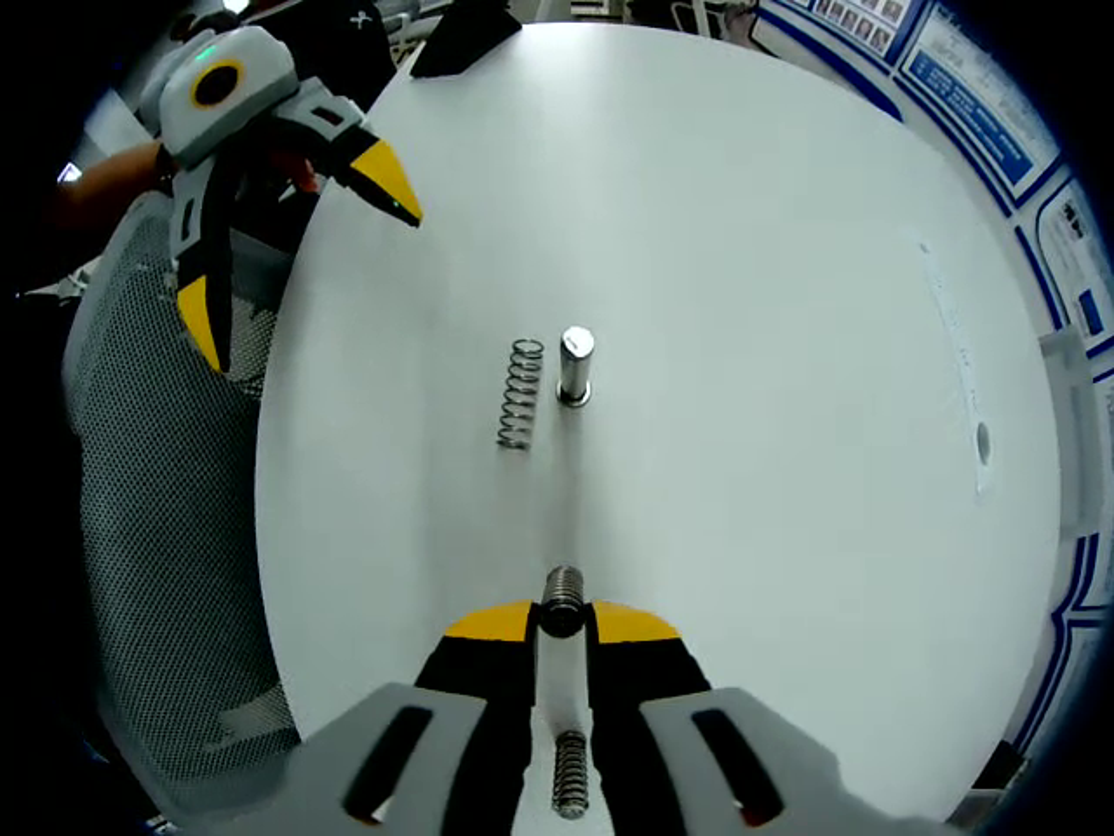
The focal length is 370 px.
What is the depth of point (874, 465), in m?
0.170
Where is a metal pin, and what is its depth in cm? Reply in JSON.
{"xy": [578, 343], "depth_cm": 12.1}
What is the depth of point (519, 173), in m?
0.211
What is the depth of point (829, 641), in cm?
15.0
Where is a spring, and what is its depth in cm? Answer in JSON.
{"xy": [524, 373], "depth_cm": 18.0}
